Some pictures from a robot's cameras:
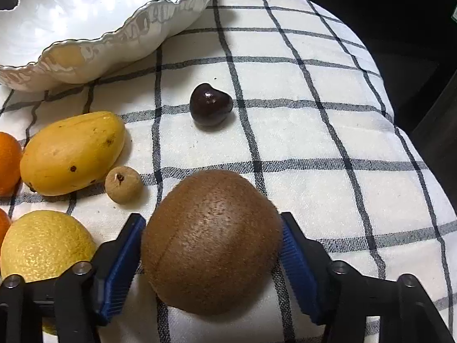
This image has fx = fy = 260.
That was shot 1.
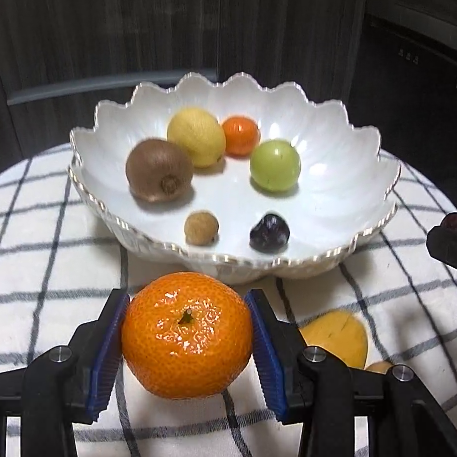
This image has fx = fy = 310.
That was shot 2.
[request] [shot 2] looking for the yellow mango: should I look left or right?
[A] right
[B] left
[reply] A
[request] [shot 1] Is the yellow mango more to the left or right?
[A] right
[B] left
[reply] B
